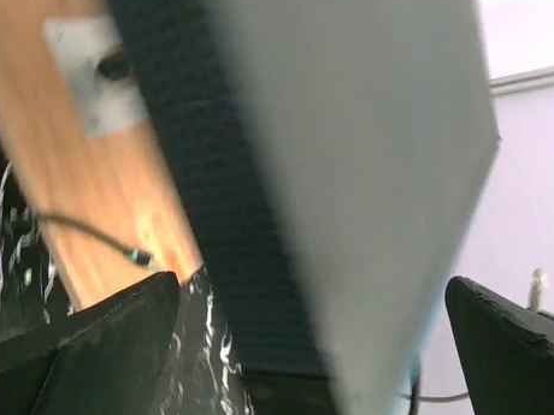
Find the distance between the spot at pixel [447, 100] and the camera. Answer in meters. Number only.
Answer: 0.316
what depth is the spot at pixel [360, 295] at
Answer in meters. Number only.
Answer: 0.170
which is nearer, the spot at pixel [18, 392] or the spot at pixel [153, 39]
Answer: spot at pixel [18, 392]
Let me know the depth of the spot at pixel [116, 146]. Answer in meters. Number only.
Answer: 0.459
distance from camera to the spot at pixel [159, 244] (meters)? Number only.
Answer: 0.492
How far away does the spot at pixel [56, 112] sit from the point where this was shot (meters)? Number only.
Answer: 0.410
